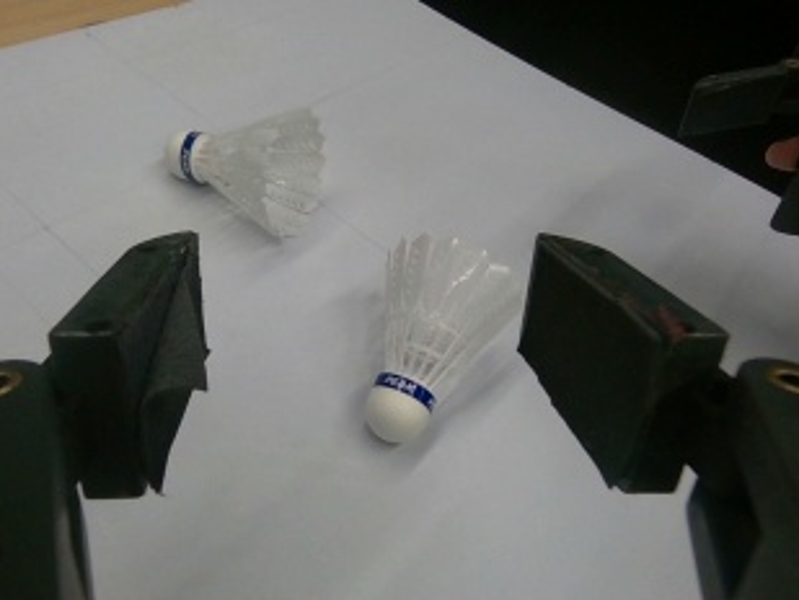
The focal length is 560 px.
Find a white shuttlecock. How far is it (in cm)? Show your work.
Position in the image: (262, 161)
Edges: (240, 129), (259, 223)
Apparent span = sqrt((259 - 240)^2 + (223 - 129)^2) = 96 px
True span: about 4.4 cm
Distance from the camera = focal length * true span / apparent span = 560 * 4.4 / 96 = 25.7 cm
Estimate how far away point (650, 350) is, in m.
0.076
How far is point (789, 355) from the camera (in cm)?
30.4
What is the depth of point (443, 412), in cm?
24.1
